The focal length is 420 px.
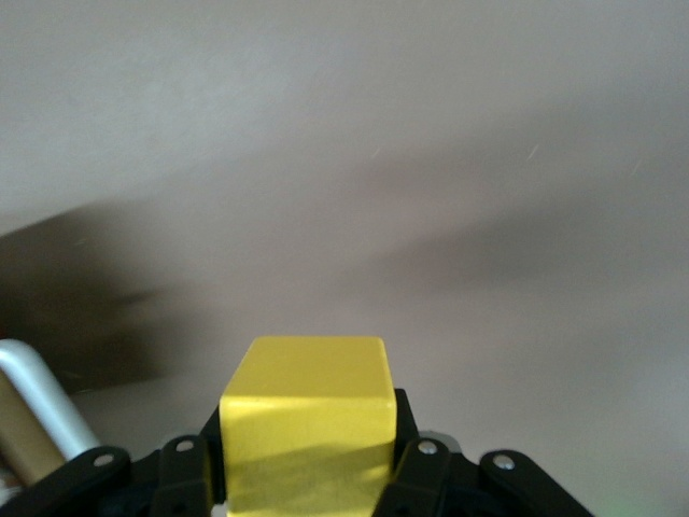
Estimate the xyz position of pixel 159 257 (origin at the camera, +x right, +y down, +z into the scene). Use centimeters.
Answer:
(-17.0, -0.2, 37.6)

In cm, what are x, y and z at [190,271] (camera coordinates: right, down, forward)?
(-14.4, 1.1, 38.0)

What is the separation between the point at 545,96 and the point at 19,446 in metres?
0.44

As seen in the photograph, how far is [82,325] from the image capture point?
39.9cm

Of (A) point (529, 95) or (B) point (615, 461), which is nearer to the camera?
(A) point (529, 95)

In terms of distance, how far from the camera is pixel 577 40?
0.32m

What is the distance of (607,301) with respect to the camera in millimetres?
386

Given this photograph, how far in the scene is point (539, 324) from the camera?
1.294ft

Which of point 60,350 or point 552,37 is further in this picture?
point 60,350

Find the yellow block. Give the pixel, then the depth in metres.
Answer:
(305, 420), 0.116 metres

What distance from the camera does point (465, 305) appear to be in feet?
1.28

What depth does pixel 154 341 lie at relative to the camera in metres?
0.41

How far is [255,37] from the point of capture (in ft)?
1.04

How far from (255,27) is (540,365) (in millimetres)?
395

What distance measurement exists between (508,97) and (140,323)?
38.5 cm

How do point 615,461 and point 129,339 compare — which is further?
point 615,461

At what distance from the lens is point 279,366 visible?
136 mm

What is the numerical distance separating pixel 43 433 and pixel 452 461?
10.79 inches
